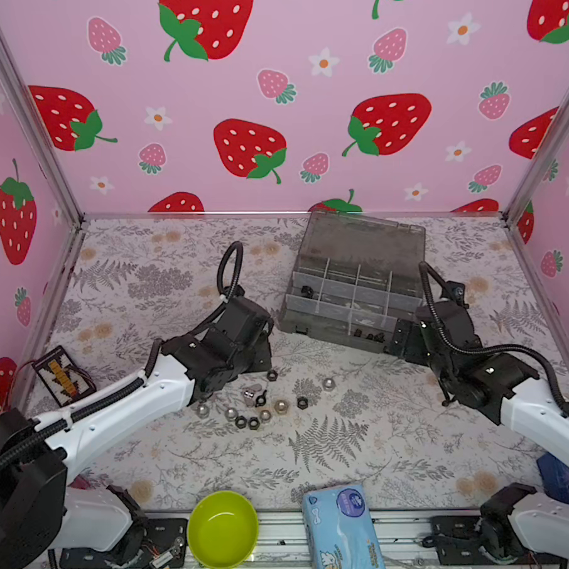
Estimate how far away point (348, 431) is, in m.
0.874
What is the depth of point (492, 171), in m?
1.167
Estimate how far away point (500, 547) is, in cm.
66.3
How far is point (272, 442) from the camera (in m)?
0.864
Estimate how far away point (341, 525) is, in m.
0.713
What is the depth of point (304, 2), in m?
0.865
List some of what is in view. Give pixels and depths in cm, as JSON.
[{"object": "lime green bowl", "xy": [223, 527], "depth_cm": 76.3}, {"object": "blue tissue pack", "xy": [344, 546], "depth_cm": 69.2}, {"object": "grey plastic compartment organizer box", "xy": [360, 265], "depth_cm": 114.9}]
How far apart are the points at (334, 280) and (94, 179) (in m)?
0.665
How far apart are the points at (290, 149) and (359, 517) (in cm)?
78.8
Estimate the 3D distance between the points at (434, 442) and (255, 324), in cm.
46.3
